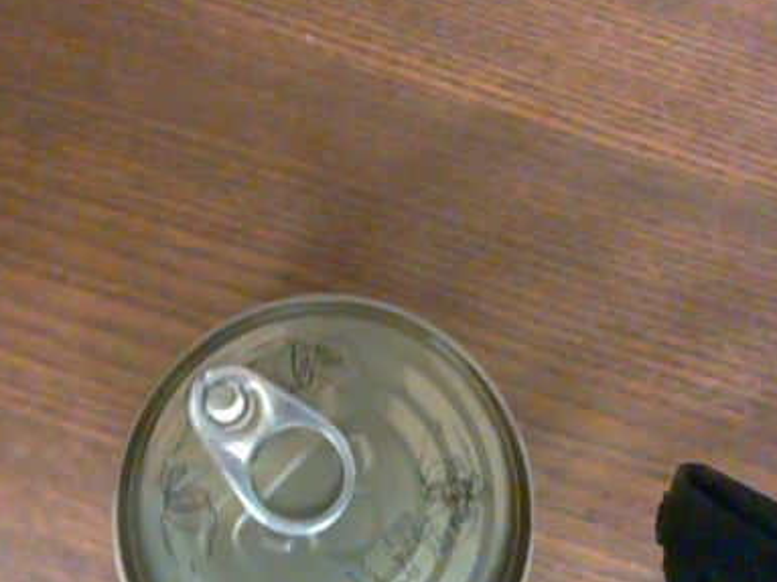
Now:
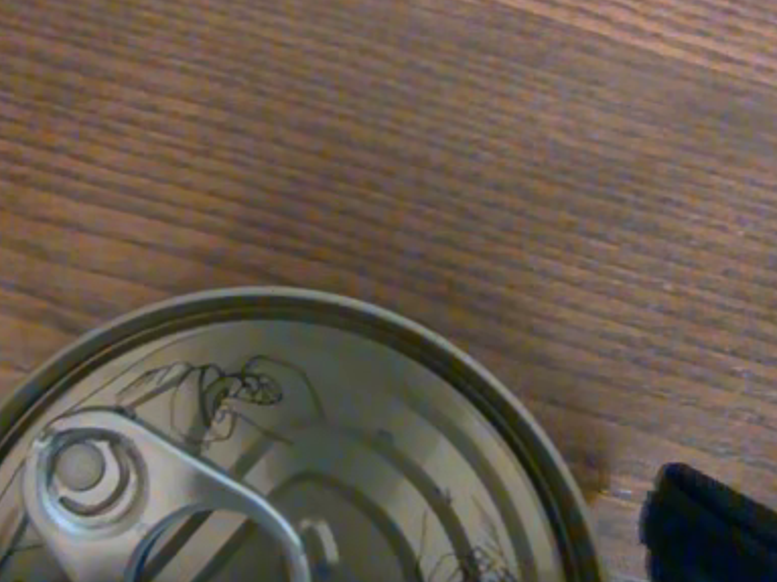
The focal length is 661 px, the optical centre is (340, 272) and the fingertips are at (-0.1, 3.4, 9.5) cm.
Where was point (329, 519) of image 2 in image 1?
[368, 437]
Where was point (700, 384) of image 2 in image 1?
[623, 376]
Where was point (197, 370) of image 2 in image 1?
[291, 344]
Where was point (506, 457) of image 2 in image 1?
[479, 409]
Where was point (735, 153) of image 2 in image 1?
[654, 216]
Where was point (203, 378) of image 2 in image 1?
[295, 349]
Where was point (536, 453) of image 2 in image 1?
[498, 410]
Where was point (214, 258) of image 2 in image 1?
[289, 277]
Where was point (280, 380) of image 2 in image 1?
[341, 352]
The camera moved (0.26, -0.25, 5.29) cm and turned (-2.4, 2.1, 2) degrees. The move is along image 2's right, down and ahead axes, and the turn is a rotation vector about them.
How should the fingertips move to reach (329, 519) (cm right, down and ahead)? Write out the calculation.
In image 1: (368, 437)
Lens distortion: small
Corrected for the turn = (368, 437) rotated by (2.4, -2.1, -2) degrees = (349, 407)
Parallax in y = 407 - 519 = -112 px
Pixels from centre = 407 - 272 = 135 px
Depth = (focal length × move down - pixels from centre × move ahead) / parallax = (661 × (-0.25) - 135 × 5.29) / (-112) = (-165.25 - 714.15) / (-112) = -879.4 / (-112) = 7.9 cm
Right of the camera = (x - centre x) × depth / focal length = (329 - 340) × 7.9 / 661 = -0.1 cm
Down from the camera = (y - centre y) × depth / focal length = (519 - 272) × 7.9 / 661 = 3.0 cm
From the fingertips = (right, down, depth) - fingertips = (-0.1, 3.0, 7.9) - (-0.1, 3.4, 9.5) = (0.0, -0.4, -1.6) cm
Would closing now pinch that exact spot? maybe
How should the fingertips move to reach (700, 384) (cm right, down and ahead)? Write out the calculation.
In image 1: (623, 376)
Lens distortion: small
Corrected for the turn = (623, 376) rotated by (2.4, -2.1, -2) degrees = (596, 337)
Parallax in x = 596 - 700 = -104 px
Pixels from centre = 596 - 340 = 256 px
Depth = (focal length × move right - pixels from centre × move ahead) / parallax = (661 × 0.26 - 256 × 5.29) / (-104) = (171.86 - 1354.24) / (-104) = -1182.38 / (-104) = 11.4 cm
Right of the camera = (x - centre x) × depth / focal length = (700 - 340) × 11.4 / 661 = 6.2 cm
Down from the camera = (y - centre y) × depth / focal length = (384 - 272) × 11.4 / 661 = 1.9 cm
From the fingertips = (right, down, depth) - fingertips = (6.2, 1.9, 11.4) - (-0.1, 3.4, 9.5) = (6.3, -1.5, 1.9) cm
Would closing now pinch that exact spot? no
